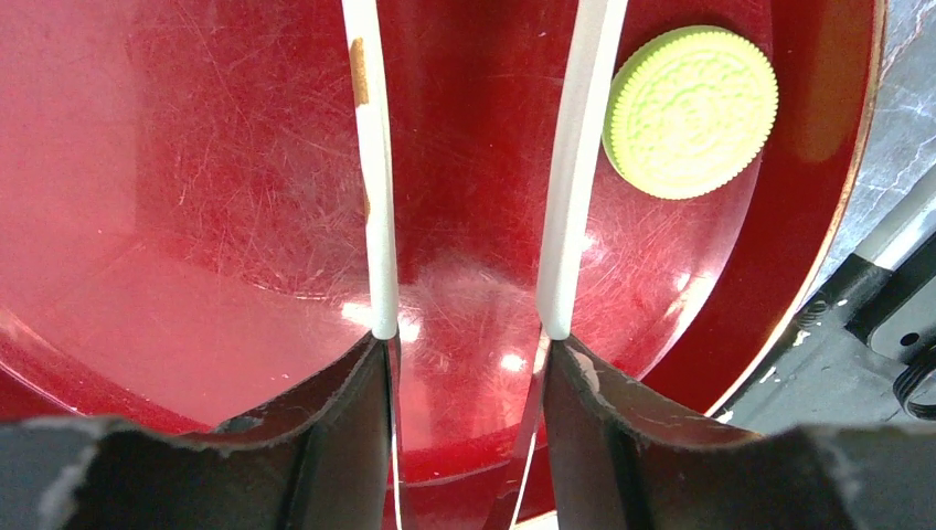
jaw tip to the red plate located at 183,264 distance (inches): 3.8
